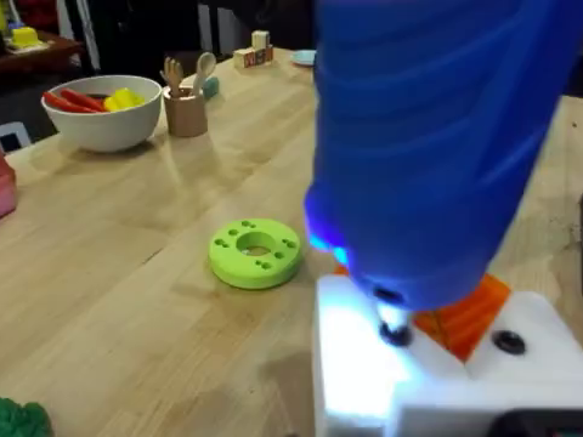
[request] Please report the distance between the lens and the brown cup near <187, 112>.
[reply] Around 64.0 cm
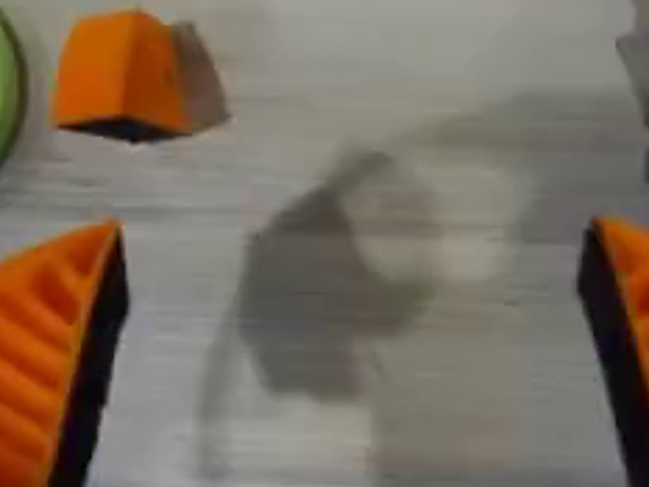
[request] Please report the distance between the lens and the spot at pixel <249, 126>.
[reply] Around 36.2 cm
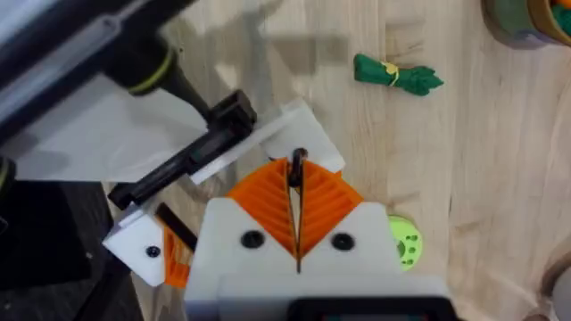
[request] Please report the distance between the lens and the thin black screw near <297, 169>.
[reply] Around 18.4 cm
